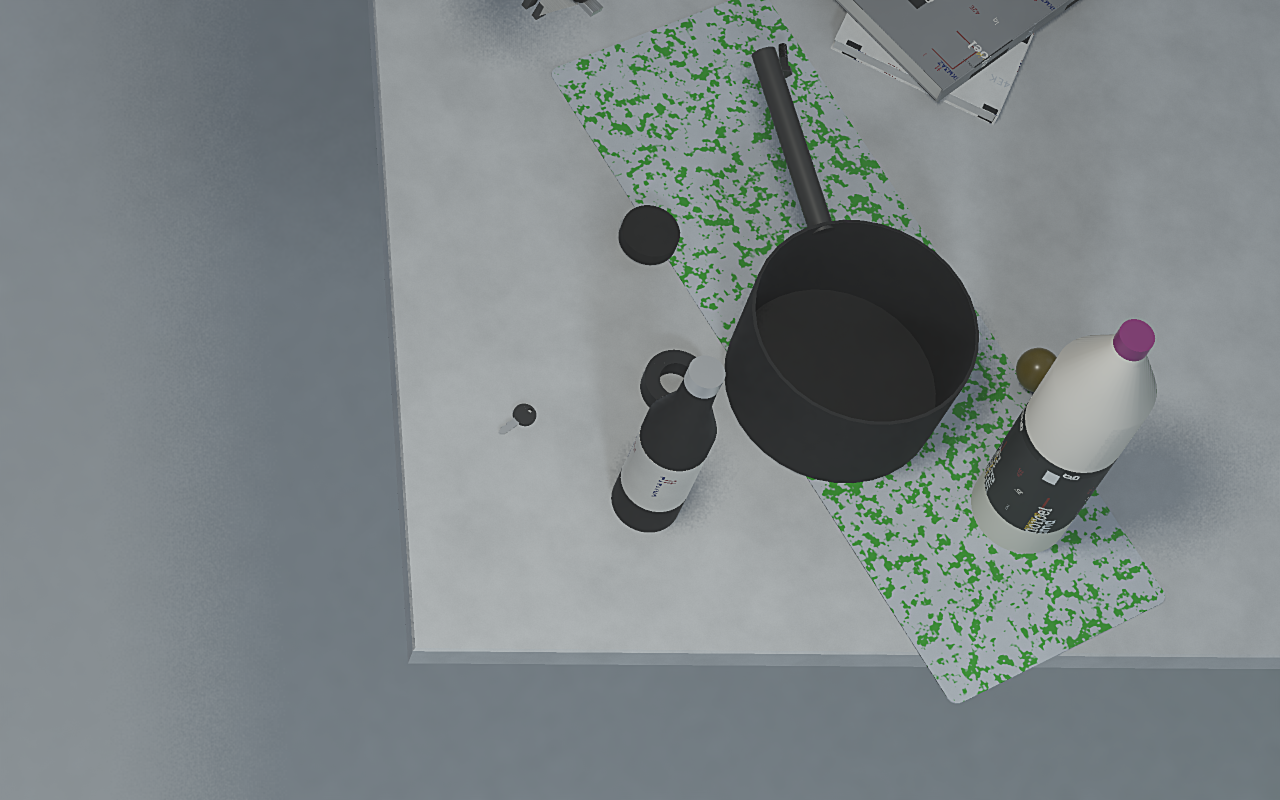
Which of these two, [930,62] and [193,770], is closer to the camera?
[930,62]

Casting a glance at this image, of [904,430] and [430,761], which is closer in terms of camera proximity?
[904,430]

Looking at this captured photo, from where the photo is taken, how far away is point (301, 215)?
4138 millimetres

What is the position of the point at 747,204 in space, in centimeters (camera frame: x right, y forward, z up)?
(9.7, 318.6, 17.6)

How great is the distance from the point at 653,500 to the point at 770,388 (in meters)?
0.14

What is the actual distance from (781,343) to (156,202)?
3.977ft

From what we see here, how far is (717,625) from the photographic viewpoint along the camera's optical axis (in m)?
2.98

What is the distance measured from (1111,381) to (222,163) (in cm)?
158.2

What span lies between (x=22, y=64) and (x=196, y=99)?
0.21m

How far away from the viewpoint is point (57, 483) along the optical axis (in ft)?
12.82

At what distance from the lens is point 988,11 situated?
3.30 meters

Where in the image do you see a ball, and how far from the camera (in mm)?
[1034,367], 3125 mm

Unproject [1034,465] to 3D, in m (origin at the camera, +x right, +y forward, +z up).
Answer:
(0.329, 2.959, -0.055)

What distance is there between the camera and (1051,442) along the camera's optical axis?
2.92 metres

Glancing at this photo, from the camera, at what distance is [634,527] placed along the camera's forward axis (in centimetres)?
300.4

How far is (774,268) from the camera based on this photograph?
306.9 cm

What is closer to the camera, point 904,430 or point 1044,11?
point 904,430

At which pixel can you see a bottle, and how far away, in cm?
(1066,439), 290.6 cm

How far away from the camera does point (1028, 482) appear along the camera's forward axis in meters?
2.98
